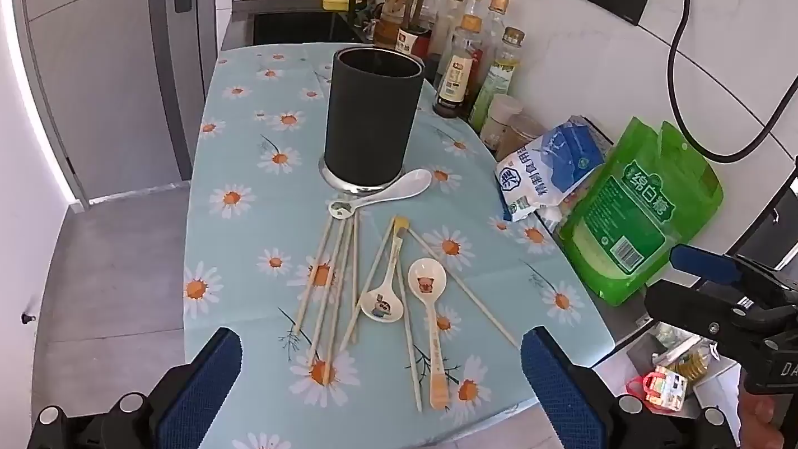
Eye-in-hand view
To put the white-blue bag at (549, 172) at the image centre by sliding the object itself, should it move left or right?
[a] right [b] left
b
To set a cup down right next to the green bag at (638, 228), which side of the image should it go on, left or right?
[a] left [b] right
b
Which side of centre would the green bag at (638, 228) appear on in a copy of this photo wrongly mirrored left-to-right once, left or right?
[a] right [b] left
b
